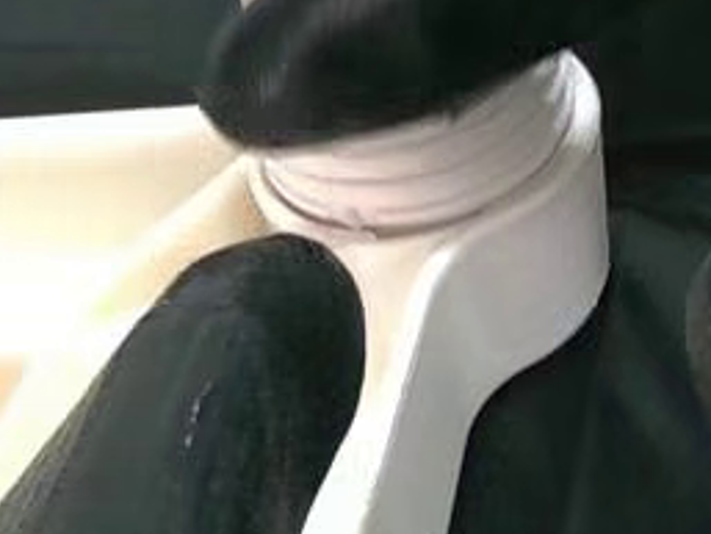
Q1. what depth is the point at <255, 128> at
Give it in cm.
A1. 14.3 centimetres

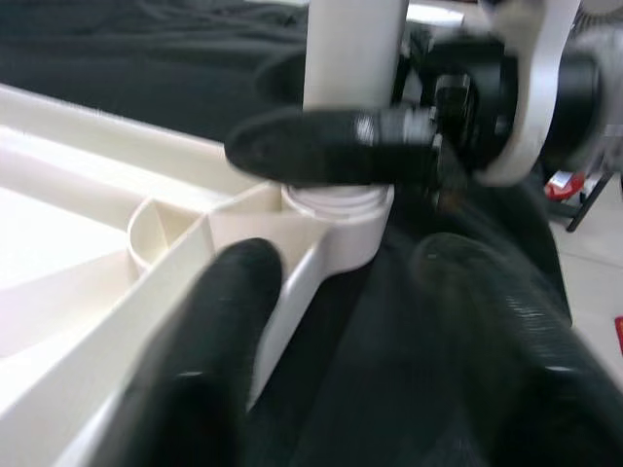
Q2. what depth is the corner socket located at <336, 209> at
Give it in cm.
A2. 16.8 centimetres

